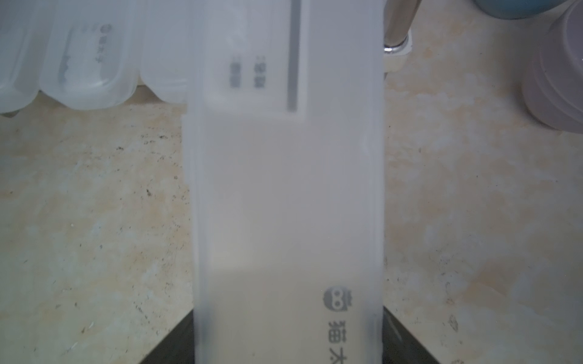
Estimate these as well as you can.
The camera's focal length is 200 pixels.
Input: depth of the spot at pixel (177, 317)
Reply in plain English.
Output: From the lens, the spot at pixel (177, 317) is about 7.6 in away.
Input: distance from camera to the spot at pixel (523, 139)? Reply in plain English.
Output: Measured from the camera, the spot at pixel (523, 139) is 8.1 in away.
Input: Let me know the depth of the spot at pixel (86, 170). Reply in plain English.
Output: Relative to the camera, the spot at pixel (86, 170) sits at a depth of 9.4 in.
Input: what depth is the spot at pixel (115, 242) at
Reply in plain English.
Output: The camera is separated from the spot at pixel (115, 242) by 8.5 in.
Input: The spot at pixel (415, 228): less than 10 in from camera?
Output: Yes.
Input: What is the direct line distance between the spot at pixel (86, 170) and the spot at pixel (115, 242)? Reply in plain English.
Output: The actual distance between the spot at pixel (86, 170) and the spot at pixel (115, 242) is close to 3.6 in.
